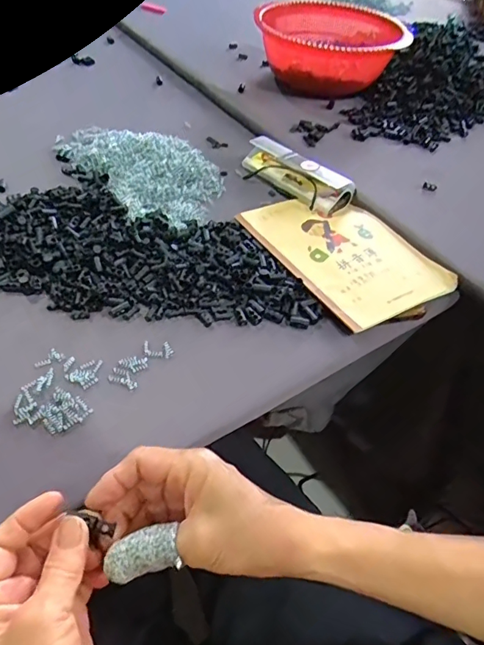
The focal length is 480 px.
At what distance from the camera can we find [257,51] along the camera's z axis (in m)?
0.898

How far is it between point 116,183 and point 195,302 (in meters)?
0.216

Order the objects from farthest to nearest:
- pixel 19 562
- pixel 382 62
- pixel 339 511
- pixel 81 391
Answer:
pixel 339 511 → pixel 382 62 → pixel 81 391 → pixel 19 562

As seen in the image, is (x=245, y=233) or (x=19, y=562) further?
(x=245, y=233)

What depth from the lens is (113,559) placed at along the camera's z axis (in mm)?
263

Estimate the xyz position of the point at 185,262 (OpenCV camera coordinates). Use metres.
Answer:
(-0.057, -0.061, 0.482)

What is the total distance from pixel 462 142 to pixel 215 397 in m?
0.588

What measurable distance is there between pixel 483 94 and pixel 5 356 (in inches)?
31.38

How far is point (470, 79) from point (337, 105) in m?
0.222

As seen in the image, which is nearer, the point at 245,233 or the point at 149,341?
the point at 149,341

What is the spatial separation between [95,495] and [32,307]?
231mm

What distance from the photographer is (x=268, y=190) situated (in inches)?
24.06

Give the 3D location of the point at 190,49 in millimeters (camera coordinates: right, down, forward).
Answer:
(-95, -501, 870)

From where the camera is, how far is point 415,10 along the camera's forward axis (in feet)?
4.116

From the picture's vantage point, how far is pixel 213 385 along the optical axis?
0.403 m

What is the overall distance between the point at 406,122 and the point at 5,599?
2.413 ft

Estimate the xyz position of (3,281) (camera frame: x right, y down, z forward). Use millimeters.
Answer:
(-233, -41, 461)

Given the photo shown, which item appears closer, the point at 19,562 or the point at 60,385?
the point at 19,562

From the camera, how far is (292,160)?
23.42 inches

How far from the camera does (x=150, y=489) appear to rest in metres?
0.295

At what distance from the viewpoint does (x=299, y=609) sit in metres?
0.362

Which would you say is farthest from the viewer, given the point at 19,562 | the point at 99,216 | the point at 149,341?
the point at 99,216

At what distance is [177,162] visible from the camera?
0.604 meters
